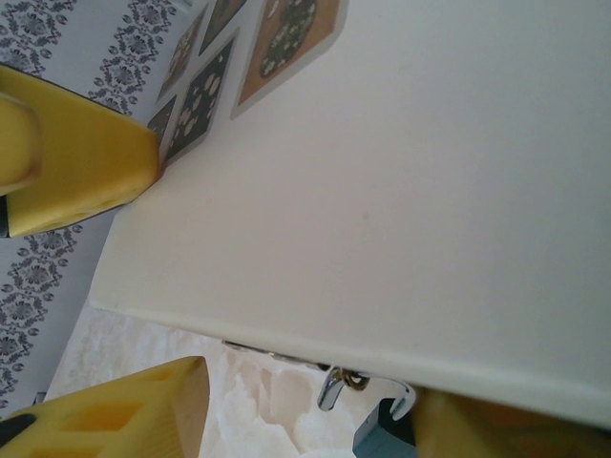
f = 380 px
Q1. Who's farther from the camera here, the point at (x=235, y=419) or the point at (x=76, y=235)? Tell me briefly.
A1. Probably the point at (x=76, y=235).

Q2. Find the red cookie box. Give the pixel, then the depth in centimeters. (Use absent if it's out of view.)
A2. absent

